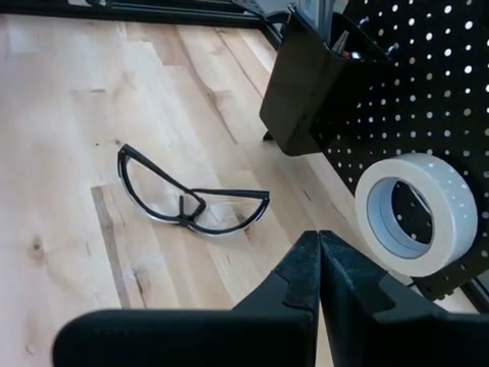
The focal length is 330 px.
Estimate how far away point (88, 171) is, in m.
0.341
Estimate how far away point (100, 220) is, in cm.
31.3
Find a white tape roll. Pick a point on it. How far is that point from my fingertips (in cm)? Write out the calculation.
Where the fingertips would meet: pixel (319, 240), depth ≈ 10.9 cm
White tape roll: pixel (413, 258), depth ≈ 30.9 cm
Forward = object depth - fingertip depth = 30.9 - 10.9 = 20.0 cm
Right of the fingertips ≈ 10.7 cm
Down from the fingertips ≈ 5.1 cm
Straight-line distance = √(forward² + right² + down²) = √(20.0² + 10.7² + 5.1²) = 23.2 cm
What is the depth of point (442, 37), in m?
0.292
